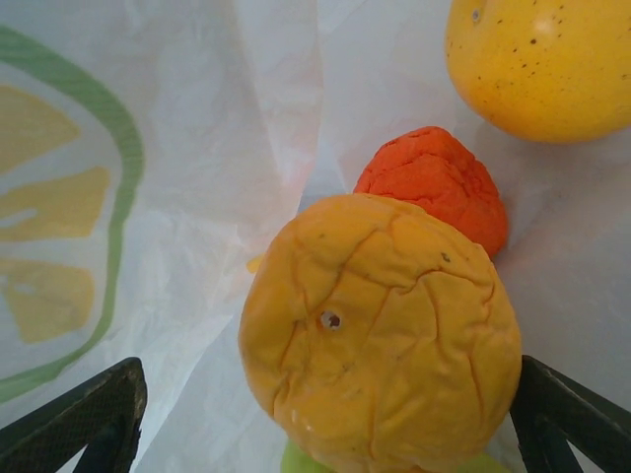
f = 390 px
**With pixel rows counted downward from the top edge, which has the larger row number, the orange at (379,335) or the yellow fruit at (536,59)?
A) the yellow fruit B) the orange**
B

**Were the photo printed and hung upside down on a wall, which of the yellow fruit at (536,59) or the orange at (379,335) would be seen nearer the ceiling?
A) the yellow fruit B) the orange**
B

**Which way would a fan aimed from the yellow fruit at (536,59) at the orange at (379,335) push the air, left or right as seen by the camera?
A) right B) left**
B

**If the arm picks up the yellow fruit at (536,59) and sets it down on the orange at (379,335), is its sideways motion in the image rightward?
A) no B) yes**
A

